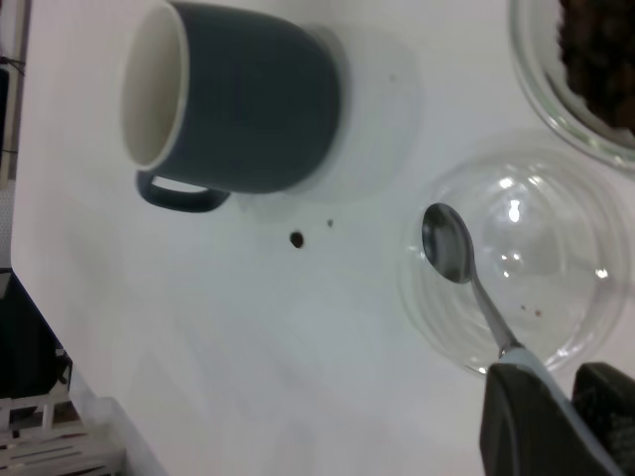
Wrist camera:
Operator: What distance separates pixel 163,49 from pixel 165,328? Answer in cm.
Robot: Approximately 24.6 cm.
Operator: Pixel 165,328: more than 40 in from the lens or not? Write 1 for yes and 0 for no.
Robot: 0
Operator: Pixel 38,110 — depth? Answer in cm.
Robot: Estimated at 77.1 cm.
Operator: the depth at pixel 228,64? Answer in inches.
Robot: I'd estimate 10.5 in.
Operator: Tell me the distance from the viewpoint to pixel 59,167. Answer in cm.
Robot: Estimated at 69.8 cm.
